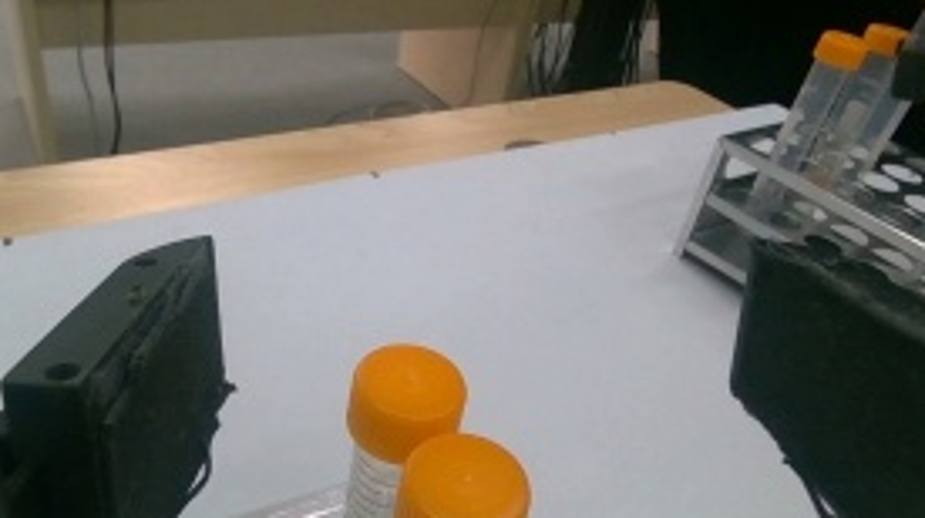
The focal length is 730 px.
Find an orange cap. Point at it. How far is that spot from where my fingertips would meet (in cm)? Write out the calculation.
Where the fingertips would meet: pixel (467, 285), depth ≈ 11.2 cm
Orange cap: pixel (465, 496), depth ≈ 11.1 cm
Ahead = object depth − fingertip depth = 11.1 − 11.2 = -0.1 cm
Right of the fingertips ≈ 0.0 cm
Down from the fingertips ≈ 3.2 cm
Total distance = √(ahead² + right² + down²) = √((-0.1)² + 0.0² + 3.2²) = 3.2 cm
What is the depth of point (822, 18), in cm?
116.0
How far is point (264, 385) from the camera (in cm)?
29.1
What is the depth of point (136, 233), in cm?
36.2
